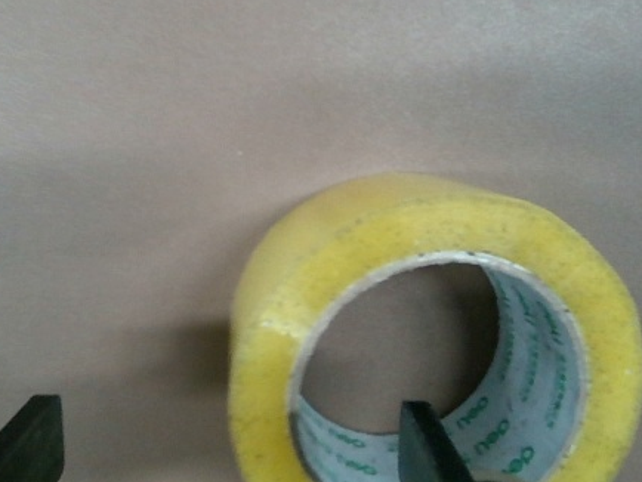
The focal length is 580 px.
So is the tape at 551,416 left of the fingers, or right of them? Right.
